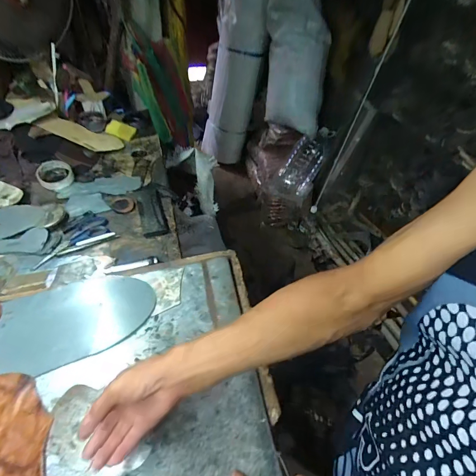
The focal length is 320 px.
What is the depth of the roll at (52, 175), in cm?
85.4
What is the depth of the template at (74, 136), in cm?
95.8
